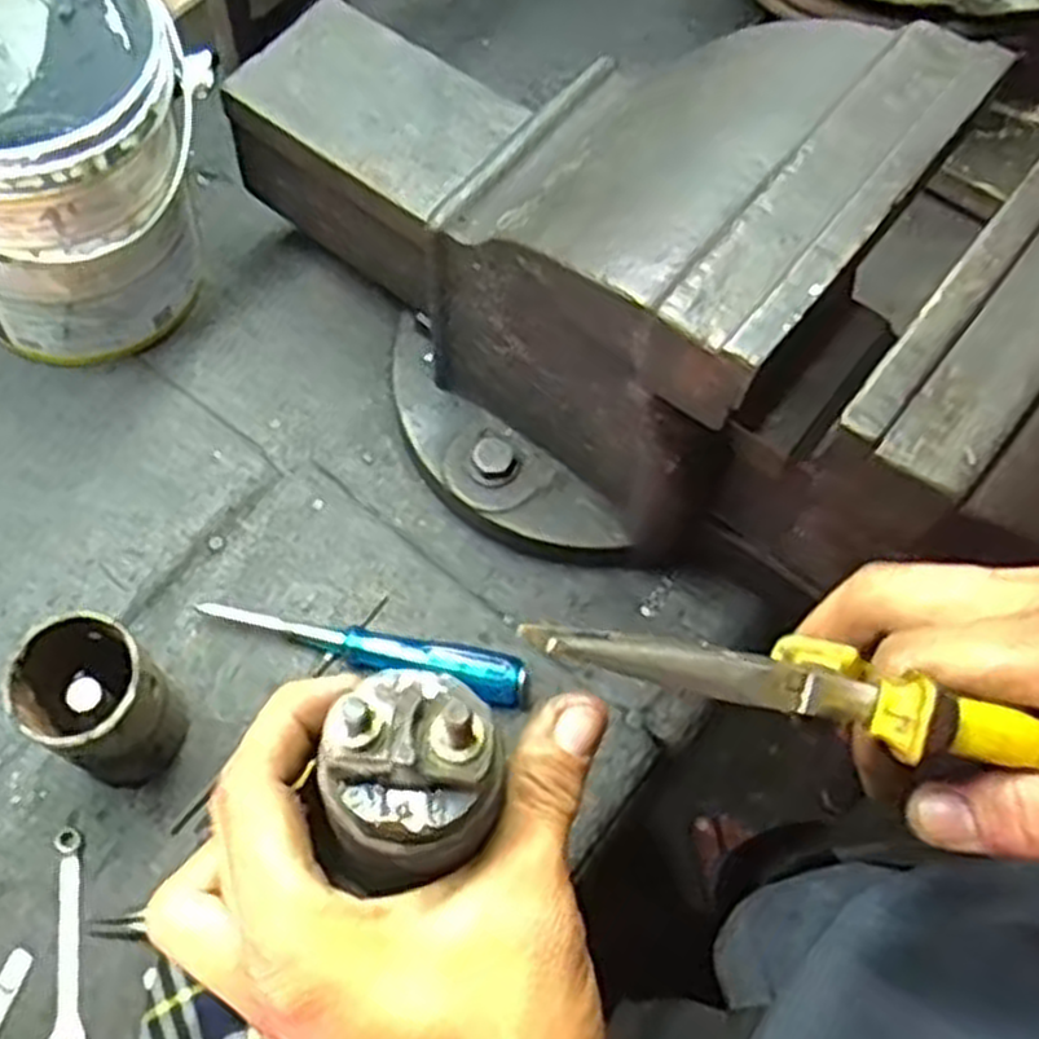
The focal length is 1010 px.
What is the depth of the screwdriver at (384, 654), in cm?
58.9
